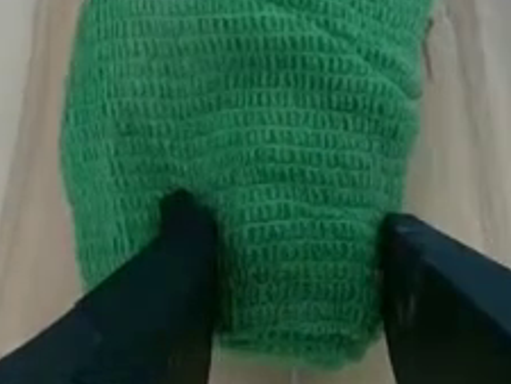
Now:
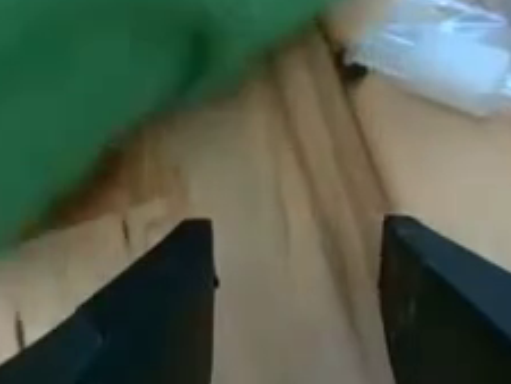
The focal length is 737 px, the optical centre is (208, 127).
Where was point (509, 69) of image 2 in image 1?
out of view
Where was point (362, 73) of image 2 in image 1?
out of view
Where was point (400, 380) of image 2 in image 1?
on the gripper
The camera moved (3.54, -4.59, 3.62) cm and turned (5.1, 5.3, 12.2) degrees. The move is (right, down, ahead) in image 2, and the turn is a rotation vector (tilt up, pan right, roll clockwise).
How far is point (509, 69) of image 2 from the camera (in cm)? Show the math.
Match in image 1: out of view, so can't triangulate
Estimated depth ≈ 11.9 cm
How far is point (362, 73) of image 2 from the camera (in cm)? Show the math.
Match in image 1: out of view, so can't triangulate
Estimated depth ≈ 13.0 cm
